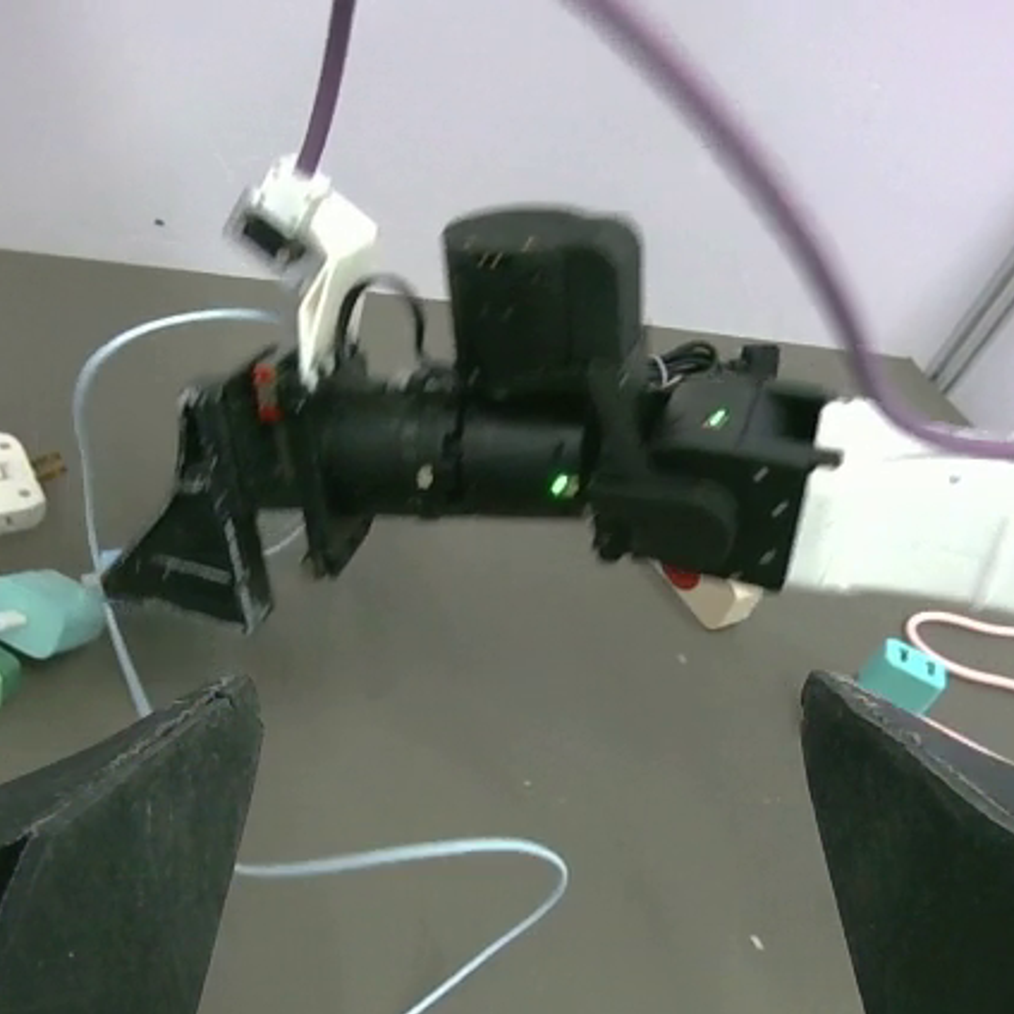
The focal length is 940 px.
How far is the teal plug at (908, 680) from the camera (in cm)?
54.7
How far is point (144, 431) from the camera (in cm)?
58.9
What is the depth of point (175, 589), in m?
0.383
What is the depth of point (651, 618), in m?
0.622
